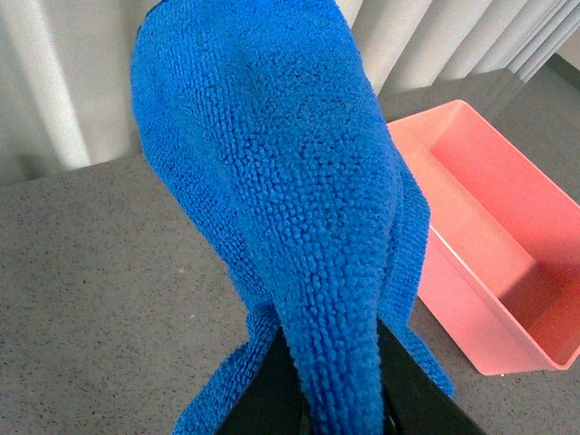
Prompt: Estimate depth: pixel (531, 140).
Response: 73.4 centimetres.

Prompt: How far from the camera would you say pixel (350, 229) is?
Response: Roughly 7.3 centimetres.

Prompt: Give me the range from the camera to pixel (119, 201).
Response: 43.9 centimetres, roughly.

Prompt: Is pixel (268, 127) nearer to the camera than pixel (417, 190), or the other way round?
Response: Pretty sure it's pixel (268, 127).

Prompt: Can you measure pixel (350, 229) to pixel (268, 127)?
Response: My estimate is 3.5 centimetres.

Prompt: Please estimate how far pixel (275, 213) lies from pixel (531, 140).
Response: roughly 84.2 centimetres

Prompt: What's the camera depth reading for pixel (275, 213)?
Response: About 7.7 centimetres.

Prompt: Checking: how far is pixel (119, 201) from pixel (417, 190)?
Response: My estimate is 39.9 centimetres.

